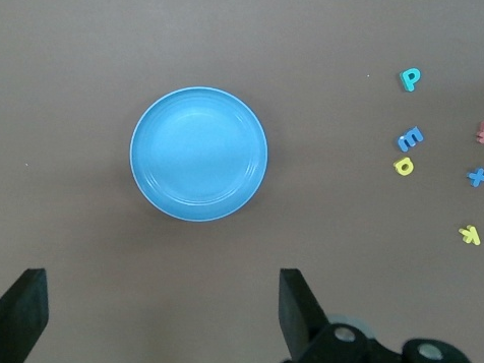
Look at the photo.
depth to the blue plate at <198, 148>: 58.1 cm
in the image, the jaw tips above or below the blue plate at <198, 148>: Below
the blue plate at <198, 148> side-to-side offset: Right 2.4 cm
